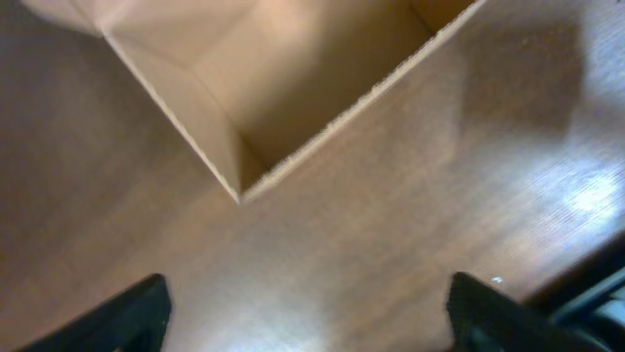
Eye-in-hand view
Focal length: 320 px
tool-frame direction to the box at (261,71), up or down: Up
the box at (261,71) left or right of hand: Left
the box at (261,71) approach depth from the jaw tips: 8.7 in
